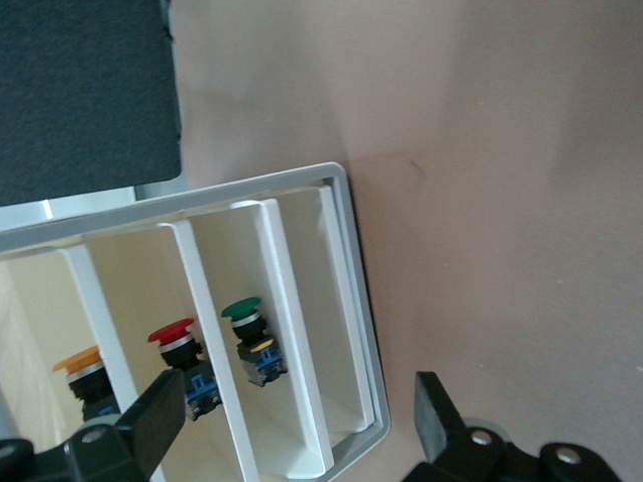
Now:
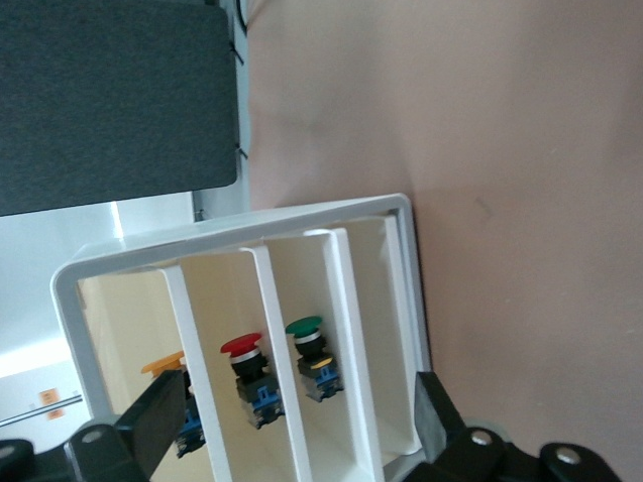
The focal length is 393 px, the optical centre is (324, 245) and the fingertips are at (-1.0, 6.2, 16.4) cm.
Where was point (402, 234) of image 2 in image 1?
[338, 204]
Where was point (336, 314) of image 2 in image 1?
[274, 292]
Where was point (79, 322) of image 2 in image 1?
out of view
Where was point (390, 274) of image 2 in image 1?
[328, 248]
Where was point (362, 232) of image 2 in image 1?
[297, 204]
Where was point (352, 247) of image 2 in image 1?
[285, 219]
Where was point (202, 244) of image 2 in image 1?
[109, 219]
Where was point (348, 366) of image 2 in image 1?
[290, 346]
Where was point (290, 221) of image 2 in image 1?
[213, 191]
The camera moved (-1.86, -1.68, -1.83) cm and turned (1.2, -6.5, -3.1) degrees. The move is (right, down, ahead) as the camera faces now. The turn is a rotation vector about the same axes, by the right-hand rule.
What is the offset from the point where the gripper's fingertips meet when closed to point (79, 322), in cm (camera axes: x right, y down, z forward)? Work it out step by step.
Match in image 1: out of view, so can't triangulate
Depth by eye ≈ 24.1 cm
Right of the camera ≈ -15.2 cm
Down from the camera ≈ 4.8 cm
Offset = (right, down, depth) - fingertips = (-15.2, 4.8, 24.1) - (-1.0, 6.2, 16.4) = (-14.2, -1.4, 7.7) cm
Would the fingertips close on that exact spot? no
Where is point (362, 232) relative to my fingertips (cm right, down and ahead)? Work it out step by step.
Match in image 1: (297, 204)
Lens distortion: small
Corrected for the turn = (297, 204) rotated by (-1.2, 6.5, 3.1) degrees = (344, 212)
Parallax in y = 212 - 232 = -20 px
Pixels from centre = 212 - 245 = -33 px
Depth = (focal length · move down - pixels from centre · move ahead) / parallax = (393 · (-1.68) - (-33) · (-1.83)) / (-20) = (-660.24 - 60.39) / (-20) = -720.63 / (-20) = 36.0 cm
Right of the camera = (x - centre x) · depth / focal length = (362 - 324) · 36.0 / 393 = 3.5 cm
Down from the camera = (y - centre y) · depth / focal length = (232 - 245) · 36.0 / 393 = -1.2 cm
Offset = (right, down, depth) - fingertips = (3.5, -1.2, 36.0) - (-1.0, 6.2, 16.4) = (4.5, -7.4, 19.6) cm
Would the fingertips close on that exact spot? no
